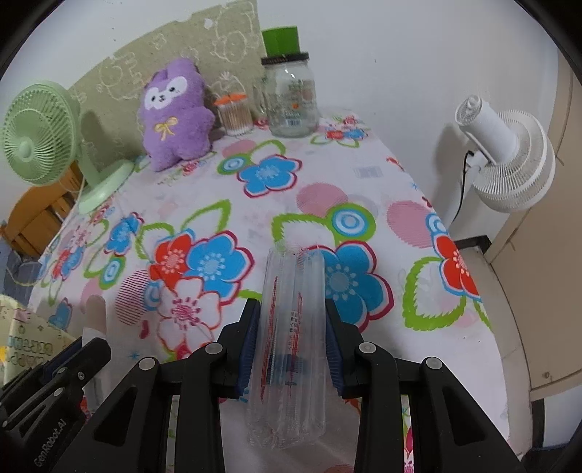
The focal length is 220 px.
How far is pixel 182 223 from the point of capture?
0.240 m

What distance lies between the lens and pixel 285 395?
0.091 m

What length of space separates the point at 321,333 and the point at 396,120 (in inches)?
21.59

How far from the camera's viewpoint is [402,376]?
0.064 metres

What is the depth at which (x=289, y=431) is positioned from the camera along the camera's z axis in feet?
0.279

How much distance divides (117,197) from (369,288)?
0.436 m

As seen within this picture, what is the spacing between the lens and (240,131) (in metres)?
0.372

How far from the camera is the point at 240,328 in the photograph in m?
0.090

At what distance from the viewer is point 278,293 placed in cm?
11.5

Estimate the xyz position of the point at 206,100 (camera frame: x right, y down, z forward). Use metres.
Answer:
(-0.175, -0.312, 0.372)

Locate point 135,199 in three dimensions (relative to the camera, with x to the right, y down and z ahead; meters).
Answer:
(-0.253, -0.081, 0.299)

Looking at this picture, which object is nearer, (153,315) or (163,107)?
(153,315)

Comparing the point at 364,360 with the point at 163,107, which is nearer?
the point at 364,360

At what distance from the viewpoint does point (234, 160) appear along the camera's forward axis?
0.311m

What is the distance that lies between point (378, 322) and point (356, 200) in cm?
13.0

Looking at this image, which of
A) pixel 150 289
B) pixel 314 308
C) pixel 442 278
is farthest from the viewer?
pixel 150 289

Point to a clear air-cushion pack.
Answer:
[291,346]

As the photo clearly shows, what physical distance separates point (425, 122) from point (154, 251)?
64.3cm
